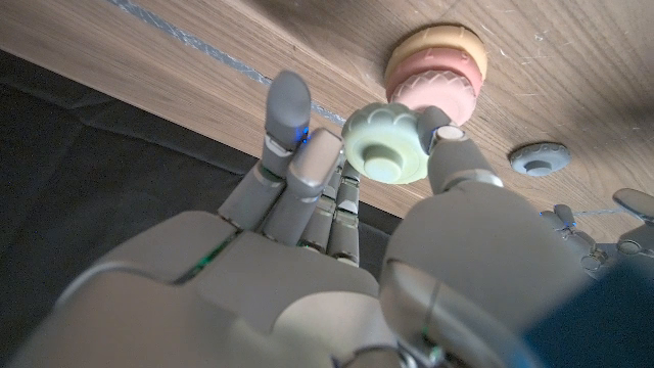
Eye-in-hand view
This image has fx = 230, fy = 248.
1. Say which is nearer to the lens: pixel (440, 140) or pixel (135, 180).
pixel (440, 140)
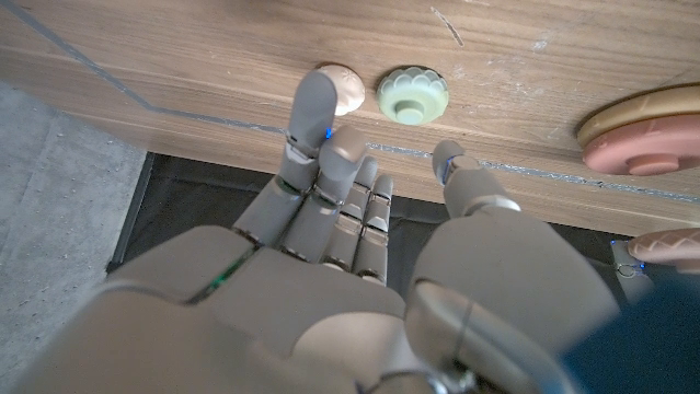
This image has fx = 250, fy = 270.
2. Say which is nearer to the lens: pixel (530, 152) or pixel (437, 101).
pixel (437, 101)
